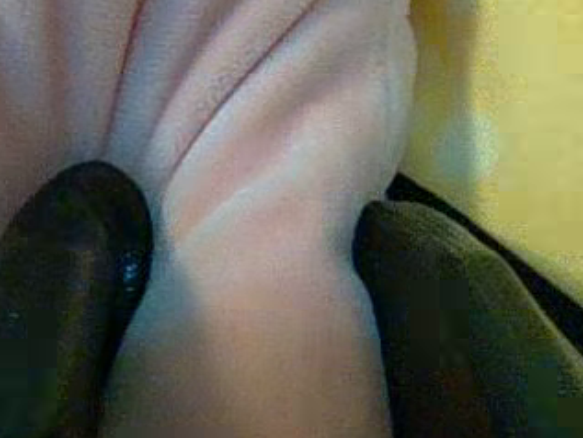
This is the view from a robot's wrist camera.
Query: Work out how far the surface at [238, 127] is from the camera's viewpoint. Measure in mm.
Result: That's 94 mm.
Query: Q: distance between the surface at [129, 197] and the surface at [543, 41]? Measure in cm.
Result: My estimate is 6.7 cm.
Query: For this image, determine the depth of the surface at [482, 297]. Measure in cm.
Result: Maybe 7.6 cm.
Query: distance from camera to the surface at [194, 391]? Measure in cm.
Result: Around 7.6 cm.
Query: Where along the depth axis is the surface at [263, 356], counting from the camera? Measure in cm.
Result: It's 7.8 cm away.
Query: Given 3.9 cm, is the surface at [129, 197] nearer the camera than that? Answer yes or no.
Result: No
